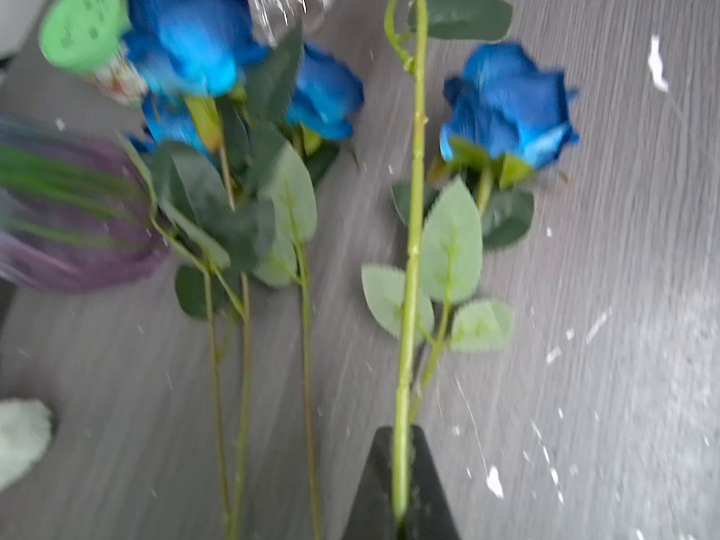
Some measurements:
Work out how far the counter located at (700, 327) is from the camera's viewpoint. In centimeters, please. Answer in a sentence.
In camera coordinates, the counter located at (700, 327) has a depth of 16.0 cm.
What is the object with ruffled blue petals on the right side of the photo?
It is a blue rose, apparently artificial.
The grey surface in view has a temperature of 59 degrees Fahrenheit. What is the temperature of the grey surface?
59 degrees Fahrenheit
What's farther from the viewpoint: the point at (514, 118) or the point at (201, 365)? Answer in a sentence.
Ranking the point at (514, 118) and the point at (201, 365) by depth, the farther comes out as the point at (201, 365).
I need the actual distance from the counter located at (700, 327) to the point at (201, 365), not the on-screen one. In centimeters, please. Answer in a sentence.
The vector from the counter located at (700, 327) to the point at (201, 365) has a length of 27.6 cm.
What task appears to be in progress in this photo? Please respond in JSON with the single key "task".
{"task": "picking up and handling a flower stem with a gripper"}
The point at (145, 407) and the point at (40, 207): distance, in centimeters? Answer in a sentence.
The point at (145, 407) and the point at (40, 207) sit about 12.3 cm from each other.
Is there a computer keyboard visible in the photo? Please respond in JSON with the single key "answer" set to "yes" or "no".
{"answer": "no"}
